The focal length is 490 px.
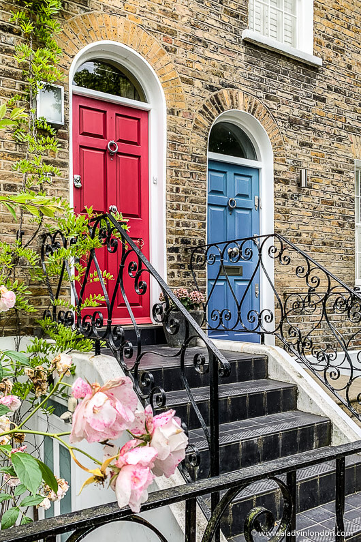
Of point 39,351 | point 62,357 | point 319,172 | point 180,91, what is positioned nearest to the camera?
point 62,357

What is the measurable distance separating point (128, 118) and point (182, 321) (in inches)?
78.1

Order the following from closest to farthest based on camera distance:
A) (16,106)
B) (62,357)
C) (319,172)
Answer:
(62,357), (16,106), (319,172)

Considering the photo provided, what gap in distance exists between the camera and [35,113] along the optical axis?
3.86 meters

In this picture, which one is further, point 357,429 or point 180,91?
point 180,91

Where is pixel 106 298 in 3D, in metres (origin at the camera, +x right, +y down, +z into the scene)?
(-0.46, 0.17, 3.07)

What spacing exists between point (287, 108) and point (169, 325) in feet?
13.0

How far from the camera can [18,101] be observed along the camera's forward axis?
12.7 feet

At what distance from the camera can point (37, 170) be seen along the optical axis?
3656mm

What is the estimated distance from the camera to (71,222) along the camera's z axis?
3133 mm

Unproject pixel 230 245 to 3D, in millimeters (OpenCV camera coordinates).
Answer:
(531, -267, 5250)

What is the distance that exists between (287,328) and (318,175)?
1.94m

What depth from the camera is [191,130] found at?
4.89m

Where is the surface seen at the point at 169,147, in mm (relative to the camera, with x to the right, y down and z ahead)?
(-101, -1175, 4715)

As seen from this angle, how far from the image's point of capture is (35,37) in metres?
3.96

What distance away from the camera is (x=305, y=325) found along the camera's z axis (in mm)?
5840

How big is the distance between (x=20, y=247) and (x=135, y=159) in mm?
1607

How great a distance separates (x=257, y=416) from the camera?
3.45 metres

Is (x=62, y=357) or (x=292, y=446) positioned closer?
(x=62, y=357)

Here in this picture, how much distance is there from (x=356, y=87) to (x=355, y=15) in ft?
3.19

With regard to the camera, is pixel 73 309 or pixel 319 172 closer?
pixel 73 309

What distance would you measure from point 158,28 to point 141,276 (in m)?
2.37

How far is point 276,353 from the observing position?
395 centimetres
